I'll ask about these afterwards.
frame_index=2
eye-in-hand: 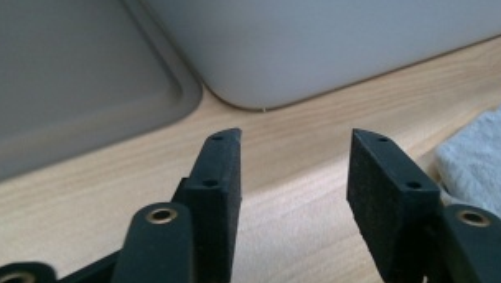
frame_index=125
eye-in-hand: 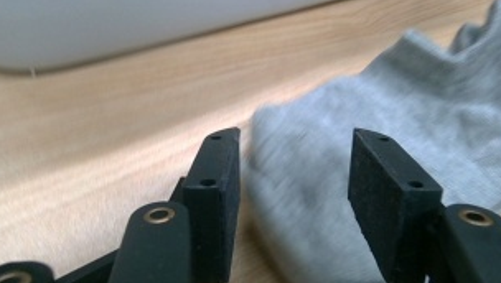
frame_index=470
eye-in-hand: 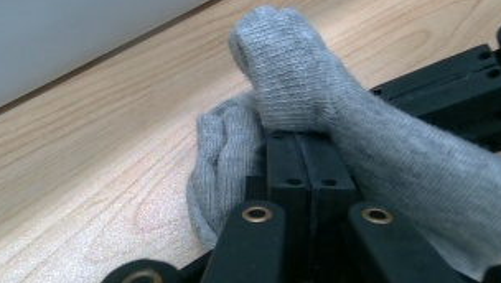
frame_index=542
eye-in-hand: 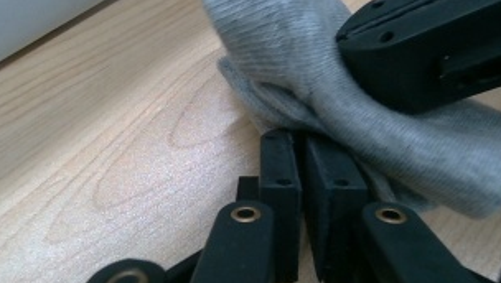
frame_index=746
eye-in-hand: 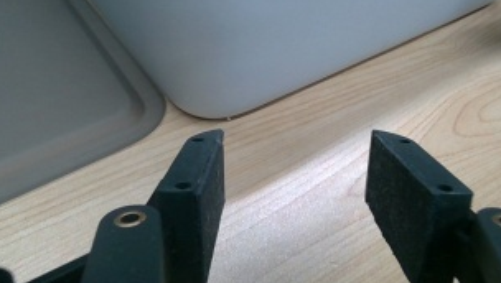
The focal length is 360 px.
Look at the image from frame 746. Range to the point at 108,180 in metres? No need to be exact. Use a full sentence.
Seen from the camera, the point at 108,180 lies at a depth of 0.16 m.

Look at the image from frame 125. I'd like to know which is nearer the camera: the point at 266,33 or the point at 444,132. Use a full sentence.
Comparing the point at 266,33 and the point at 444,132, the smaller distance from the camera belongs to the point at 444,132.

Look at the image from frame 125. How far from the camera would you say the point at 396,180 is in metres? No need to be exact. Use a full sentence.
Along the camera's viewing axis, the point at 396,180 is 0.07 m out.

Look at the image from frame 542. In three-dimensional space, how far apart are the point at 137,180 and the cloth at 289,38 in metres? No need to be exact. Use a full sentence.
In the real scene, the point at 137,180 and the cloth at 289,38 are separated by 0.07 m, point to point.

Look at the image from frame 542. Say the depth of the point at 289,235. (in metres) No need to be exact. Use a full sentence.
The z-distance from the camera to the point at 289,235 is 0.07 m.

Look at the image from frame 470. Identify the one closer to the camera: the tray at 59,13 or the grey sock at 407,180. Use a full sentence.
Of the tray at 59,13 and the grey sock at 407,180, the camera is closer to the grey sock.

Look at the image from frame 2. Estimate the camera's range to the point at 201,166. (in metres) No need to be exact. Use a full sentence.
The camera sees the point at 201,166 at a depth of 0.08 m.

